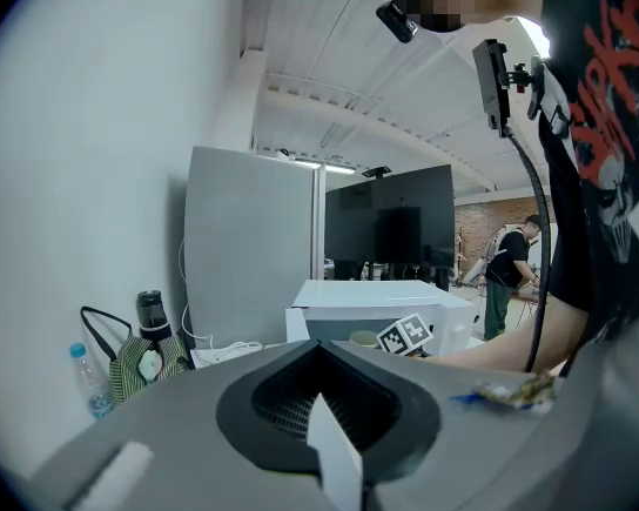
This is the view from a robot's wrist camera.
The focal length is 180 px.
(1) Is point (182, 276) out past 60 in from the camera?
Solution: no
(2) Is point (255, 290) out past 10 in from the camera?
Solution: yes
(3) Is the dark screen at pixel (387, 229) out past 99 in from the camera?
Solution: no
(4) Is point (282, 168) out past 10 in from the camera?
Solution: yes
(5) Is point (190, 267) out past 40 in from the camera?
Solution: no
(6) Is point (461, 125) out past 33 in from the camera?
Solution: yes
